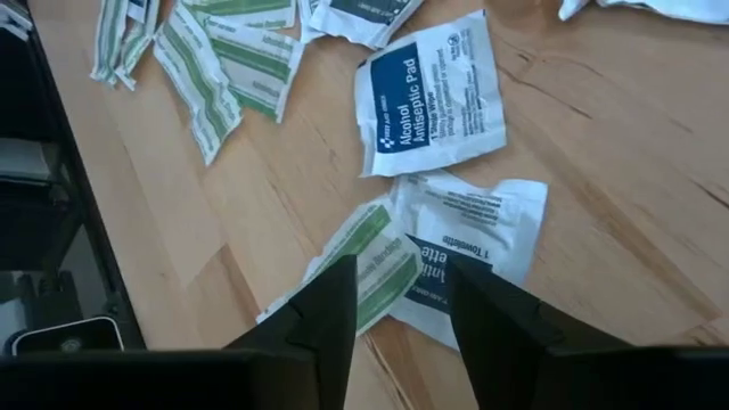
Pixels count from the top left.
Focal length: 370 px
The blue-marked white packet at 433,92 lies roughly 5.8cm from the fingertips.
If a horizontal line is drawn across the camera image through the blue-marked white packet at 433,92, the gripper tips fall below it.
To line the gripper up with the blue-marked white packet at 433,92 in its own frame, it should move 1.0cm to the right and 4.7cm up.
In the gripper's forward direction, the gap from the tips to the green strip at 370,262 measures 2.4cm.
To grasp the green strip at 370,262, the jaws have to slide left.
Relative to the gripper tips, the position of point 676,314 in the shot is lower.
